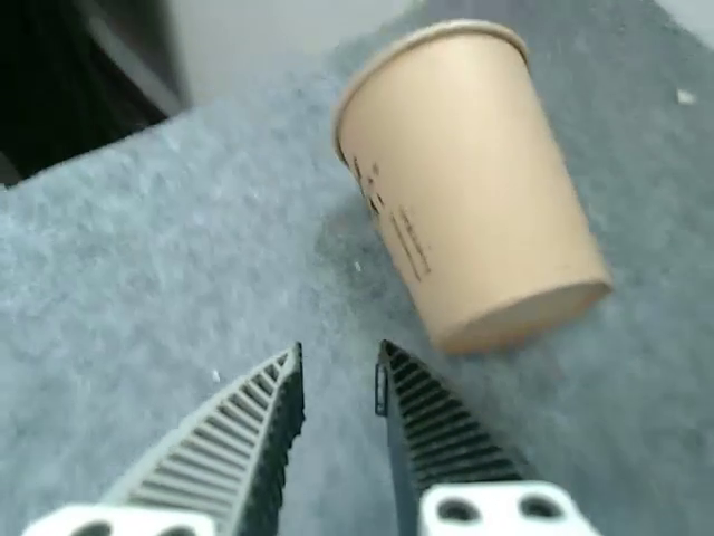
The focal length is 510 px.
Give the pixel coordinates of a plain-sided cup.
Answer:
(470, 180)

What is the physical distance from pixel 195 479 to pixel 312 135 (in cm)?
14.9

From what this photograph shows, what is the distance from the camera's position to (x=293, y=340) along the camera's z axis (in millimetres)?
158

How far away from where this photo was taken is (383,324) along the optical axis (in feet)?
0.527

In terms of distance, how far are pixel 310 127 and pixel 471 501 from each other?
0.162m

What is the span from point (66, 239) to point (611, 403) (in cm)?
18.7

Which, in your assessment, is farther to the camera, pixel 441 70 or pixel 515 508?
pixel 441 70

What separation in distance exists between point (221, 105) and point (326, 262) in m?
0.090

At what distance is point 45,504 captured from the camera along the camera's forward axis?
13.2 cm

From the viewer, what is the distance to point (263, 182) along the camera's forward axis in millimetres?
191

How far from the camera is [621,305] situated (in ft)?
0.557

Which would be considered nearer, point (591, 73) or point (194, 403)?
point (194, 403)

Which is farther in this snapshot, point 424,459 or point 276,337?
point 276,337

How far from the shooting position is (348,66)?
0.229 m

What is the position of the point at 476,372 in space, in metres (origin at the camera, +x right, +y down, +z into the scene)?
(0.040, 0.034, 0.157)

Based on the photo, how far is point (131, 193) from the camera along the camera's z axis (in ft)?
0.613

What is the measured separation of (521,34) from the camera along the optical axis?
0.747ft

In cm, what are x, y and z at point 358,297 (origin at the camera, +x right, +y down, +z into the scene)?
(0.4, 1.1, 16.5)
